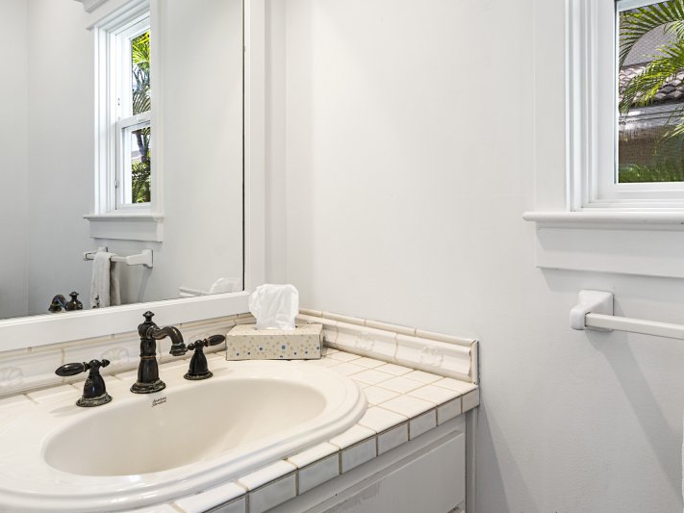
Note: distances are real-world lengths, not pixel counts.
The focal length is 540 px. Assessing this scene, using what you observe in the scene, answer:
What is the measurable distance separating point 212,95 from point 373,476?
3.60ft

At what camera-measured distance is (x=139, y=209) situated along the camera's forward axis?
1446mm

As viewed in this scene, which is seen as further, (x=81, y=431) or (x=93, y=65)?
(x=93, y=65)

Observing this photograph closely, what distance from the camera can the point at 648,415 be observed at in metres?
0.99

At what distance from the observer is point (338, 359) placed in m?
1.49

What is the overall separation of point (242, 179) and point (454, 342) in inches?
30.4

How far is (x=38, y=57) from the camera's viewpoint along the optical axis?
1270 millimetres

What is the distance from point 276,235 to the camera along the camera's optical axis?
1724 millimetres

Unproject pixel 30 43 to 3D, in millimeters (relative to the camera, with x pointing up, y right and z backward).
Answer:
(479, -690, -1254)

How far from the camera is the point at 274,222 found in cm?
171

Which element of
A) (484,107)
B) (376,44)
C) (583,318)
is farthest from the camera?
(376,44)

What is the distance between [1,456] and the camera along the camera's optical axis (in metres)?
0.92

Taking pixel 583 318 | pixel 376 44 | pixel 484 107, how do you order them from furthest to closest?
pixel 376 44, pixel 484 107, pixel 583 318

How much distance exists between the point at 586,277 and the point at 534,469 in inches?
17.1

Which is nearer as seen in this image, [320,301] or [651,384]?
[651,384]

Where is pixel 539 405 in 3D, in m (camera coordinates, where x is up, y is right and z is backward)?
(-0.31, 0.42, -1.15)

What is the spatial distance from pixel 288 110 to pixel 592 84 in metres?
0.94

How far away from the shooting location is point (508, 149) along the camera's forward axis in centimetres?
115

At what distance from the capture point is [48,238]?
1.31 meters

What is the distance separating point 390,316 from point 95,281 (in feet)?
2.38

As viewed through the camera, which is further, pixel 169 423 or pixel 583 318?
pixel 169 423

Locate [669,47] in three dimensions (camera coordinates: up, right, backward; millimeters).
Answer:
(410, 642, -986)

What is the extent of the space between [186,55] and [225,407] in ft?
3.05
